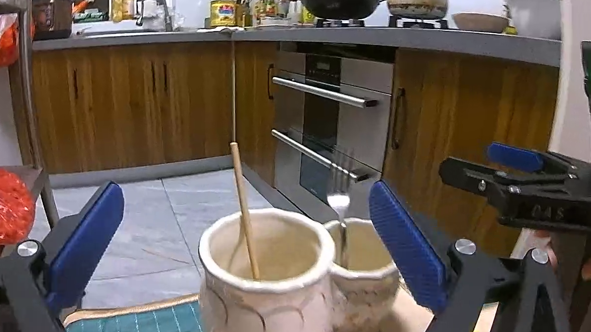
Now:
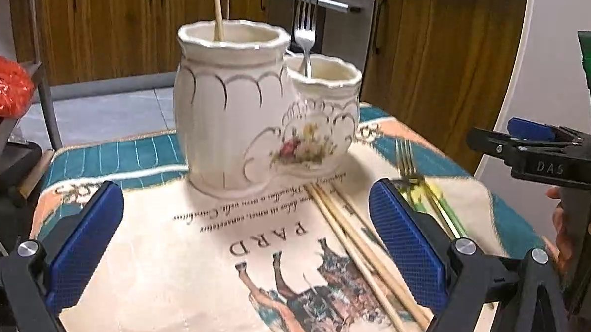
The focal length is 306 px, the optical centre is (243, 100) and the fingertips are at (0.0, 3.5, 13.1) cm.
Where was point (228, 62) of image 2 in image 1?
[265, 298]
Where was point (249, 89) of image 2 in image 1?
[291, 319]
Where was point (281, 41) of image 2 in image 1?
[325, 263]
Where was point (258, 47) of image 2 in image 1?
[301, 285]
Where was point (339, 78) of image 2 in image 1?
[379, 264]
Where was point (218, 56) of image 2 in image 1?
[253, 294]
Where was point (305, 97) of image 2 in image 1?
[346, 291]
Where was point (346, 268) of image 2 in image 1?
out of view
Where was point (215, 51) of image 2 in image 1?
[252, 292]
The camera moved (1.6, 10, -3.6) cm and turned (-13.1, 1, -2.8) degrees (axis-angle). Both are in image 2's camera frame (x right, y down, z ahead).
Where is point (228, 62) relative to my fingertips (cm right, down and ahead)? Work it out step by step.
Match in image 1: (265, 298)
Lens distortion: too large to triangulate
Depth ≈ 19.9 cm
Right of the camera = (x − centre x) × depth / focal length = (228 − 243) × 19.9 / 306 = -1.0 cm
Down from the camera = (y − centre y) × depth / focal length = (62 − 100) × 19.9 / 306 = -2.5 cm
From the fingertips = (right, down, depth) − fingertips = (-1.0, -2.5, 19.9) − (0.0, 3.5, 13.1) = (-1.0, -6.0, 6.8) cm
Is that point where the fingertips would close? no
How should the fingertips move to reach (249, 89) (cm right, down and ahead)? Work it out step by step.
Match in image 1: (291, 319)
Lens distortion: too large to triangulate
Depth ≈ 20.5 cm
Right of the camera = (x − centre x) × depth / focal length = (249 − 243) × 20.5 / 306 = 0.4 cm
Down from the camera = (y − centre y) × depth / focal length = (89 − 100) × 20.5 / 306 = -0.7 cm
From the fingertips = (right, down, depth) − fingertips = (0.4, -0.7, 20.5) − (0.0, 3.5, 13.1) = (0.4, -4.2, 7.4) cm
Is that point where the fingertips would close? no
